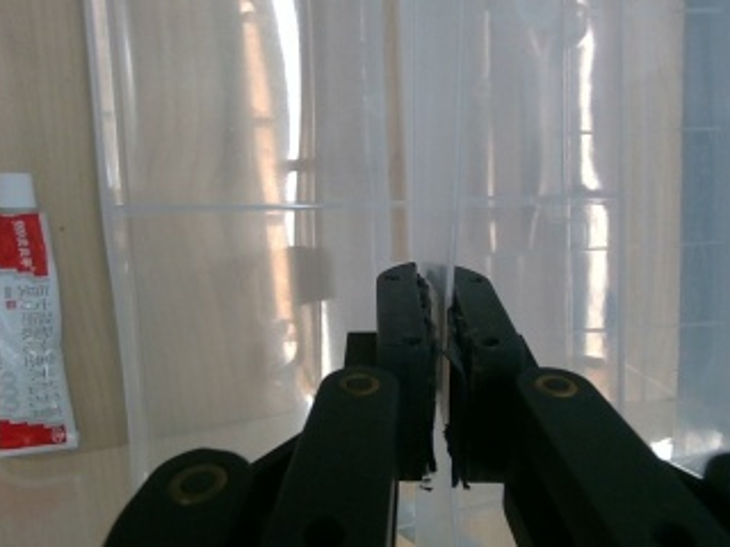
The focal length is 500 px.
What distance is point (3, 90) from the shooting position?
0.238m

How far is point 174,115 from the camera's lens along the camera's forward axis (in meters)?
0.261

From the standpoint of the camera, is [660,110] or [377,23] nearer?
[377,23]

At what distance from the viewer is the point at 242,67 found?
26.9cm

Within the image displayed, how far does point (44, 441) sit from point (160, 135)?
0.534 ft

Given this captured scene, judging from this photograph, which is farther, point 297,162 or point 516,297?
point 516,297

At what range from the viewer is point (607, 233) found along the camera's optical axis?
0.337 m

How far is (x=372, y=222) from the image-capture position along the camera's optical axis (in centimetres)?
30.0

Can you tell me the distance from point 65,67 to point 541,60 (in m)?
0.271

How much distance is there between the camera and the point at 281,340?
0.290 meters

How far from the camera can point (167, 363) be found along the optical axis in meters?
0.272

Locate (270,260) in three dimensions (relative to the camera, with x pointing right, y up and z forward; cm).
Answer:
(-5.3, 0.7, 28.3)

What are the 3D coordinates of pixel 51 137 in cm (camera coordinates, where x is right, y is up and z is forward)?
(-15.2, 6.6, 24.6)

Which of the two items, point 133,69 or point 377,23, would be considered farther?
point 377,23

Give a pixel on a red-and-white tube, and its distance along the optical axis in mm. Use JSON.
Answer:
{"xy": [23, 313], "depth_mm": 235}

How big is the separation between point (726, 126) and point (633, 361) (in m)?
0.183

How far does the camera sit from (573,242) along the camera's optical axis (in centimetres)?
33.2

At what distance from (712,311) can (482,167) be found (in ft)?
0.711
